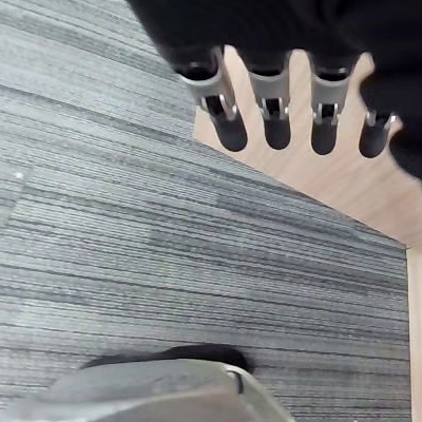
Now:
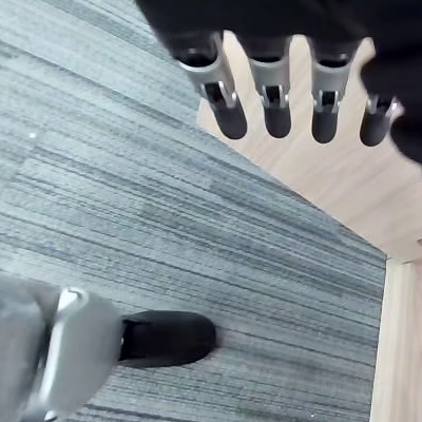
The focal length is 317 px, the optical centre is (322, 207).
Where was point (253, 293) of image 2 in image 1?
[278, 306]
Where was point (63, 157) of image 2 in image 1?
[57, 194]
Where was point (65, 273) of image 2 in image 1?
[81, 317]
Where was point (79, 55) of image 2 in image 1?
[54, 78]
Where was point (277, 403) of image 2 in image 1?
[319, 414]
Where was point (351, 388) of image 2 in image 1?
[389, 386]
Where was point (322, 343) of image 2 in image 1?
[354, 346]
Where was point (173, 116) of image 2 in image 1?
[166, 131]
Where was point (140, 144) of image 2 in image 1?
[136, 166]
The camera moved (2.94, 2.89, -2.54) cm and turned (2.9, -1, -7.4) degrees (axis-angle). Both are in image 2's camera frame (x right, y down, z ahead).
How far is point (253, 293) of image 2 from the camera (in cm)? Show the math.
Match in image 1: (278, 306)
Lens distortion: small
Corrected for the turn = (278, 306) rotated by (-2.9, 1, 7.4) degrees = (269, 317)
Parallax in y = 317 − 293 = 24 px
Pixels from centre = 317 − 207 = 110 px
Depth = (focal length × move down − pixels from centre × move ahead) ÷ parallax = (317 × 2.89 − 110 × (-2.54)) ÷ 24 = (916.13 − (-279.4)) ÷ 24 = 1195.53 ÷ 24 = 49.8 cm
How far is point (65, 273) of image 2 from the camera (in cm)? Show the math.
Match in image 1: (81, 317)
Lens distortion: small
Corrected for the turn = (81, 317) rotated by (-2.9, 1, 7.4) degrees = (73, 302)
Parallax in y = 302 − 273 = 29 px
Pixels from centre = 302 − 207 = 95 px
Depth = (focal length × move down − pixels from centre × move ahead) ÷ parallax = (317 × 2.89 − 95 × (-2.54)) ÷ 29 = (916.13 − (-241.3)) ÷ 29 = 1157.43 ÷ 29 = 39.9 cm
